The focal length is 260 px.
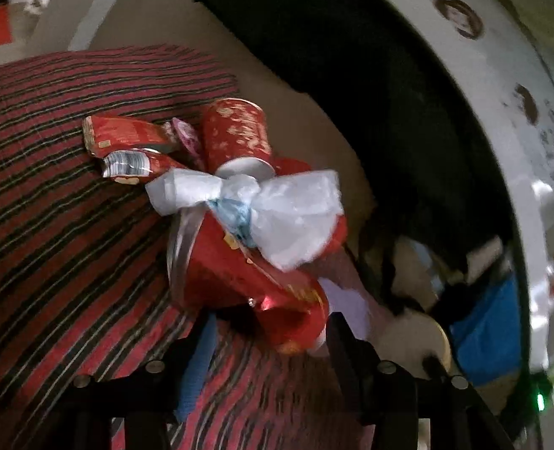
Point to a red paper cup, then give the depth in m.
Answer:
(236, 131), 0.199 m

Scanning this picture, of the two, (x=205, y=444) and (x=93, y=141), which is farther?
(x=93, y=141)

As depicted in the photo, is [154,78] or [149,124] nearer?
[149,124]

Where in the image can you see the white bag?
(291, 216)

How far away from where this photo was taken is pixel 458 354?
411mm

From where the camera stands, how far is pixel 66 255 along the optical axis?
0.345 feet

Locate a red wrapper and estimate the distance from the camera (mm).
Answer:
(219, 267), 125 mm

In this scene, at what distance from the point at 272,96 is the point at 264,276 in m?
0.308

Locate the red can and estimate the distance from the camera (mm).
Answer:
(287, 318), 134 mm

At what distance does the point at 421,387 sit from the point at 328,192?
143 millimetres

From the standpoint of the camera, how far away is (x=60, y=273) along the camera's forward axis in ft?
0.321

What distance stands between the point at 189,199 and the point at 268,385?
0.141 metres

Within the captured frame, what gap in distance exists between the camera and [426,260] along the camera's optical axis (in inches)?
15.13

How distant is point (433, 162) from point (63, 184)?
15.04 inches

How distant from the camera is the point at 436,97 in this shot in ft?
0.882

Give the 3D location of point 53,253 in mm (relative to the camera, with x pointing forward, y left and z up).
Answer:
(99, 118, -12)

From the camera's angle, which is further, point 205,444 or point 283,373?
point 283,373

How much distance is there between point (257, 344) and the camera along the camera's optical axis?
0.566 feet

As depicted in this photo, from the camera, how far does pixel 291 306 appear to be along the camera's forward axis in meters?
0.136

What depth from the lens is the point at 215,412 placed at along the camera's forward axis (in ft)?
0.396

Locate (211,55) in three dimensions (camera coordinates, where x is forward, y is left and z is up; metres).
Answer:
(0.325, 0.096, 0.261)
